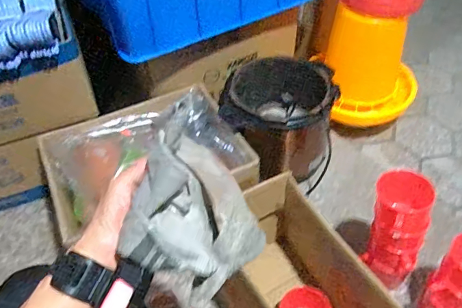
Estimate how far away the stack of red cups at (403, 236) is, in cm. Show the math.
Opposite edges: (413, 171), (388, 288)
Physical size ≈ 23.5 cm
Size in pixels = √((413 − 388)² + (288 − 171)²) = 120 px
Focal length ≈ 410 px
Depth = focal length × physical size / size in pixels = 410 × 23.5 / 120 = 80.3 cm
